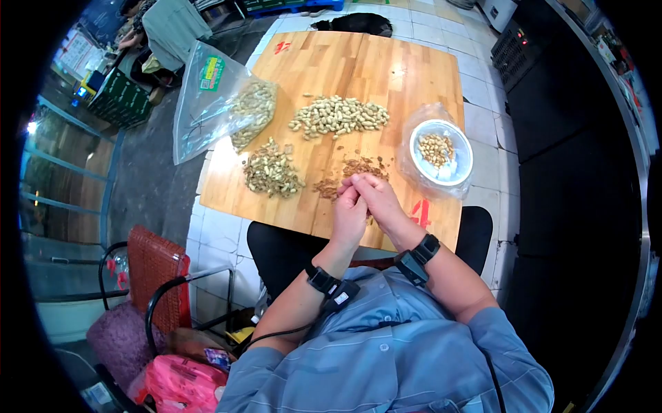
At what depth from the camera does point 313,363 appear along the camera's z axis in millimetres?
223

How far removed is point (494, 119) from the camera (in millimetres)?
1211

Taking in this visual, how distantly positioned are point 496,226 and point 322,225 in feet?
3.736

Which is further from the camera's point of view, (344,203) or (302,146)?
(302,146)

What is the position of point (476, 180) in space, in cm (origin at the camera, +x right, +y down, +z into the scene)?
(83.9, -15.5, 113.6)

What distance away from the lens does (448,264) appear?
1.107 feet

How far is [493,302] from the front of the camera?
0.285 metres

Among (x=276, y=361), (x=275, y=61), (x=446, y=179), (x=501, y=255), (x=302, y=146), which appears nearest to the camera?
(x=276, y=361)

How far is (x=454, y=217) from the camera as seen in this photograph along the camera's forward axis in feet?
1.745

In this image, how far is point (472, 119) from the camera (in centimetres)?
122.5

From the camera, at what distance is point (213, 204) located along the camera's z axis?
0.575m

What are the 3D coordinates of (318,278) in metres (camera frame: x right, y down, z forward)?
(-0.043, 0.127, 0.352)

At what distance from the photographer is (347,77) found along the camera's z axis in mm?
615

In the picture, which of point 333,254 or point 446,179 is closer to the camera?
point 333,254

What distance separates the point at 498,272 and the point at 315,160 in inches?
49.29

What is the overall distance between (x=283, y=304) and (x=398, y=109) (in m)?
0.598

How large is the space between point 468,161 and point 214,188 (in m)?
0.748

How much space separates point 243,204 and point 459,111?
742 mm

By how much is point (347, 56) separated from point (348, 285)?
73.4 centimetres

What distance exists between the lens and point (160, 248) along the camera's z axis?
657mm

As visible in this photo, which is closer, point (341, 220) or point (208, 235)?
point (341, 220)

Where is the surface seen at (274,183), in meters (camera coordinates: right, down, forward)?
(-0.184, -0.058, 0.544)

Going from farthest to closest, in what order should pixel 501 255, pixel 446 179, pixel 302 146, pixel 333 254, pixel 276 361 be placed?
1. pixel 501 255
2. pixel 302 146
3. pixel 446 179
4. pixel 333 254
5. pixel 276 361
